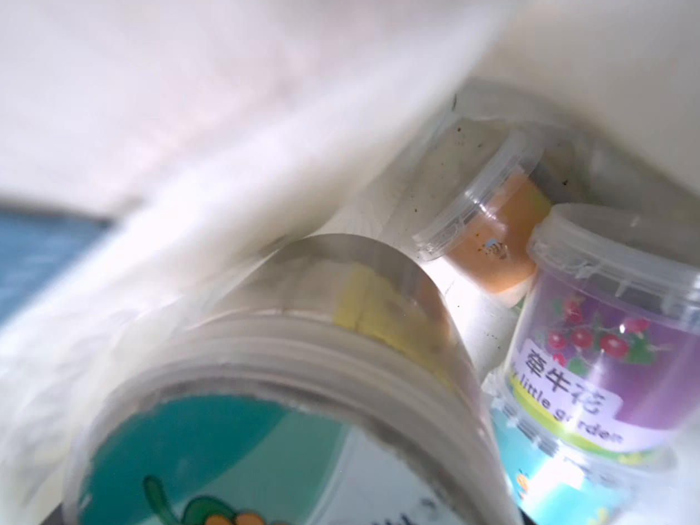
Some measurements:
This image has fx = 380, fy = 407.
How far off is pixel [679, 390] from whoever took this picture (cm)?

Maybe 13.1 centimeters.

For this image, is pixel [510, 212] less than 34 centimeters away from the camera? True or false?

true

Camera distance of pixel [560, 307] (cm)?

That's 14.2 centimeters.

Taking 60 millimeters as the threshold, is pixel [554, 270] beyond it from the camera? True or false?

true

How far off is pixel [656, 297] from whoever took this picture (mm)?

About 127 millimeters from the camera.

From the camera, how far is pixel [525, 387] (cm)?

It's 15.1 centimeters away.

